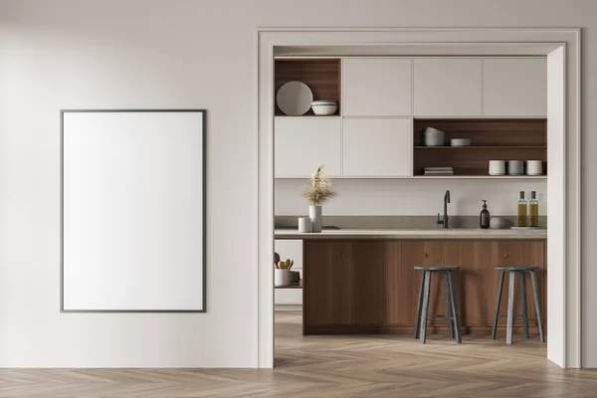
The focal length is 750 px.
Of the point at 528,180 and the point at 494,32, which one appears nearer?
the point at 494,32

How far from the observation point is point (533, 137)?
7684 millimetres

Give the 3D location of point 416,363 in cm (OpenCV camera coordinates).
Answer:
(82, 115, 525)

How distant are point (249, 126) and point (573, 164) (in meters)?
2.19

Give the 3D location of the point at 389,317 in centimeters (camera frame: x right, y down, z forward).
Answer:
(77, 101, 640)

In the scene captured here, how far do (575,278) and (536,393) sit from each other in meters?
1.00

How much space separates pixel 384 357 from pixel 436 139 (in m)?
2.76

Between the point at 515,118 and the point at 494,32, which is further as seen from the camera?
the point at 515,118

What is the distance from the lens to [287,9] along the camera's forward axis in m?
5.02

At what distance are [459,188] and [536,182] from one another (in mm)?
805

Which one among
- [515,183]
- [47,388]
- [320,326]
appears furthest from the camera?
[515,183]

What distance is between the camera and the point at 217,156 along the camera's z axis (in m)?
5.04

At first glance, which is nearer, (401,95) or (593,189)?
(593,189)

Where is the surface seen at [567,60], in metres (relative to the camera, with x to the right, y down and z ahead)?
(1.80, -0.93, 5.05)

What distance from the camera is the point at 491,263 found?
6.38 meters

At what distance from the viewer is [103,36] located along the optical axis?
198 inches

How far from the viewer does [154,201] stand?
16.5 feet

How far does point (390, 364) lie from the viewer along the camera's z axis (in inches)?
205

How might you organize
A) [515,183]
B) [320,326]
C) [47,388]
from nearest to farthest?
[47,388] → [320,326] → [515,183]

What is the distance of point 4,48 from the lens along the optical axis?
5023mm

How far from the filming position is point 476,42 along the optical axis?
5.02m

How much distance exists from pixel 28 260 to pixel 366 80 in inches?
145

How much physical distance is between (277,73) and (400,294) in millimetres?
2693
